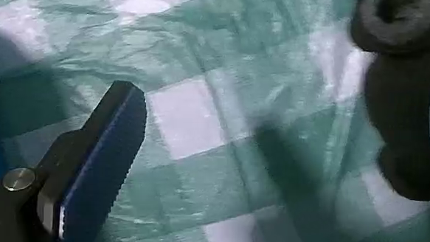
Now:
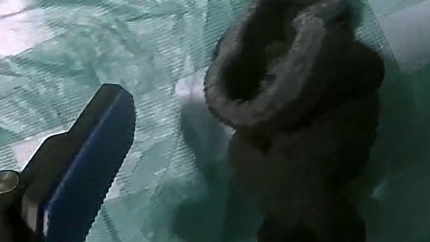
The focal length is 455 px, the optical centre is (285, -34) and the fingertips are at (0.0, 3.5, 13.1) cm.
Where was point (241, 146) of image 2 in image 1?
[382, 70]
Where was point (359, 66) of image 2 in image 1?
out of view
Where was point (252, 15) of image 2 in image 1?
out of view
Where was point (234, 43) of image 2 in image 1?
out of view
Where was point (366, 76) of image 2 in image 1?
out of view
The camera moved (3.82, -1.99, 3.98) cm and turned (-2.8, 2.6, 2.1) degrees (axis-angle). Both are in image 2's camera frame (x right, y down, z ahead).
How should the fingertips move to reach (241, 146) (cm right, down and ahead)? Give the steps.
Same point in image 1: (382, 70)
Lens distortion: significant, but it mostly cancels in the depth
Without the rotation = (382, 70) rotated by (2.8, -2.6, -2.1) degrees = (363, 43)
Shift in x = 363 - 241 = 122 px
Pixels from centre = 363 - 285 = 78 px
Depth = (focal length * move right - pixels from centre * move ahead) / shift = (455 * 3.82 - 78 * 3.98) / 122 = (1738.1 - 310.44) / 122 = 1427.66 / 122 = 11.7 cm
Right of the camera ≈ -1.2 cm
Down from the camera ≈ 4.9 cm
Offset = (right, down, depth) - fingertips = (-1.2, 4.9, 11.7) - (0.0, 3.5, 13.1) = (-1.2, 1.4, -1.4) cm
Between the fingers? maybe
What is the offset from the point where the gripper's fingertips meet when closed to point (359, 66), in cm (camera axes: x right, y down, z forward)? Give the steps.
Same point in image 1: out of view, so can't triangulate
Depth by eye ≈ 11.6 cm
Right of the camera = (x - centre x) * depth / focal length = (359 - 285) * 11.6 / 455 = 1.9 cm
Down from the camera = (y - centre y) * depth / focal length = (66 - (-34)) * 11.6 / 455 = 2.5 cm
Offset = (right, down, depth) - fingertips = (1.9, 2.5, 11.6) - (0.0, 3.5, 13.1) = (1.9, -1.0, -1.5) cm
Between the fingers? maybe
